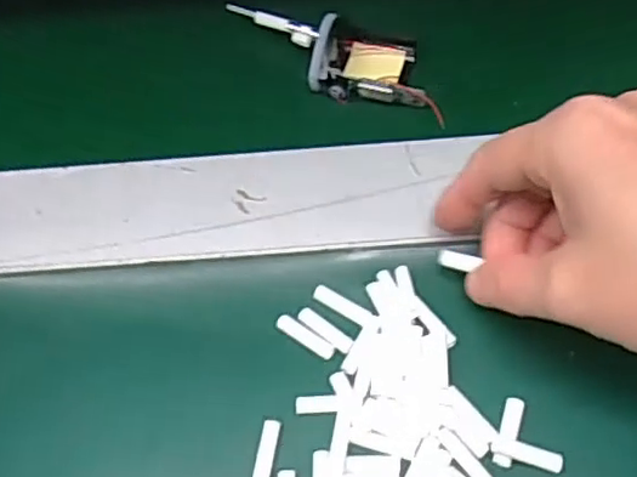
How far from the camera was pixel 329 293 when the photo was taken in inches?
10.68

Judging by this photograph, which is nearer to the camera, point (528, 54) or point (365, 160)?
point (365, 160)

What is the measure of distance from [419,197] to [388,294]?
0.148 ft

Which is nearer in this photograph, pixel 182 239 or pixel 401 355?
pixel 401 355

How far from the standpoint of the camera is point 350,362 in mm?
258

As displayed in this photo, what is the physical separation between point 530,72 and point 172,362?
1.703ft

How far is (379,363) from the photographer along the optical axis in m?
0.257

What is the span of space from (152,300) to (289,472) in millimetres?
84

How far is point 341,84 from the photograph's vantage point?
33.0 cm

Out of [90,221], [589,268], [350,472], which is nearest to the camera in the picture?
[589,268]

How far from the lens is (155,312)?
0.276m

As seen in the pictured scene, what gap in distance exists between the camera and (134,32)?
508 millimetres

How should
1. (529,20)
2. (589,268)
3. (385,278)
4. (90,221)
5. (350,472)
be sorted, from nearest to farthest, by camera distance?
(589,268) → (350,472) → (385,278) → (90,221) → (529,20)

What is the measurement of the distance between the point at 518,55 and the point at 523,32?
0.021 meters

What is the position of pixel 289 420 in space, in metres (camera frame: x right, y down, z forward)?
(-0.010, 0.062, 0.250)

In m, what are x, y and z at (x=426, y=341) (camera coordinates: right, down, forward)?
(0.038, 0.036, 0.258)

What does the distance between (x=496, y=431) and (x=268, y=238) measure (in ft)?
0.369

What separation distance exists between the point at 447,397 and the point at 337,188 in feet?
0.319

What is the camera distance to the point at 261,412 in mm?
252

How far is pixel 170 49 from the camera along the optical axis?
0.525m

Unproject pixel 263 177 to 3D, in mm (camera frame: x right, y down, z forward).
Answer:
(-23, -25, 306)

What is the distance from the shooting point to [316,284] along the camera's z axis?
273 millimetres
